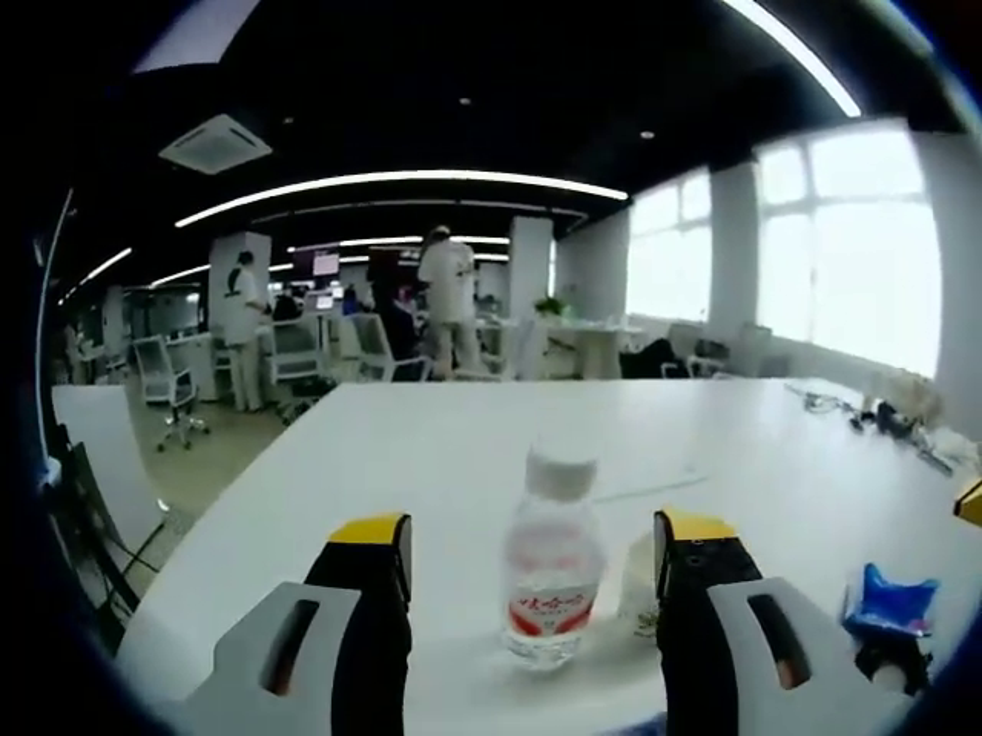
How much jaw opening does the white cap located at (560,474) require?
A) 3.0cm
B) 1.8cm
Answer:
A
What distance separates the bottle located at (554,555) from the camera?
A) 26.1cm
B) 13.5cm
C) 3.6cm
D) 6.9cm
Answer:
B
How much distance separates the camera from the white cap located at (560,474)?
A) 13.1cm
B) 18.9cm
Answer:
A
